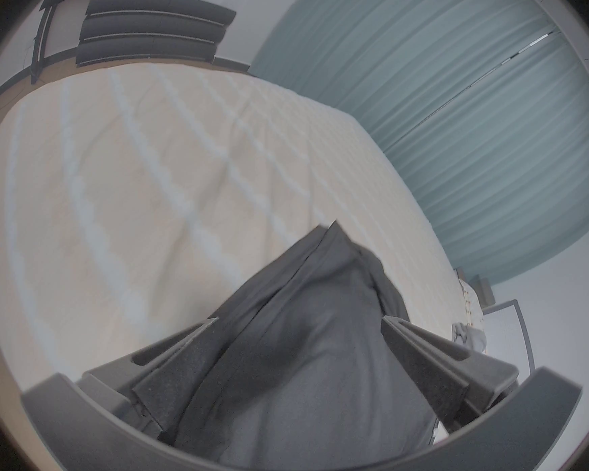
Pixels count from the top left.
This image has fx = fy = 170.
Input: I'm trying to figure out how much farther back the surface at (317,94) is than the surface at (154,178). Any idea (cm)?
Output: 115.4 cm
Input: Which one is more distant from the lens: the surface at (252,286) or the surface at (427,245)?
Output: The surface at (427,245)
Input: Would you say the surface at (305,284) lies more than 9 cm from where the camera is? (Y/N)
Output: Y
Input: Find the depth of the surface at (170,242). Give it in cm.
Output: 12.2 cm
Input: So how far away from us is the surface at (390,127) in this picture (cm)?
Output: 110.4 cm
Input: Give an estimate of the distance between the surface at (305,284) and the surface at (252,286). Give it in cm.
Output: 5.4 cm
